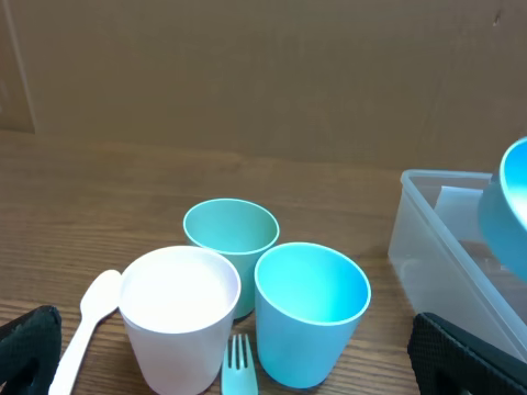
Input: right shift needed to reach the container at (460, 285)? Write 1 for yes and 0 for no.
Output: 1
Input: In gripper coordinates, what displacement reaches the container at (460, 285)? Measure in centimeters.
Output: right: 15.8 centimetres / down: 9.4 centimetres / forward: 12.8 centimetres
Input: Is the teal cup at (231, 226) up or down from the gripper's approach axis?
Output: down
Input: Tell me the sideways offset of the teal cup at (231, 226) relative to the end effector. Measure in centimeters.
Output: left: 0.6 centimetres
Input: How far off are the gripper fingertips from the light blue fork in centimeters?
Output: 18.6 centimetres
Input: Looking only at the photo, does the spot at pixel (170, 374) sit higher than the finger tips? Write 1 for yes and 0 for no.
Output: 0
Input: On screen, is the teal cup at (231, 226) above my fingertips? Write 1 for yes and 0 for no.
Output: 1
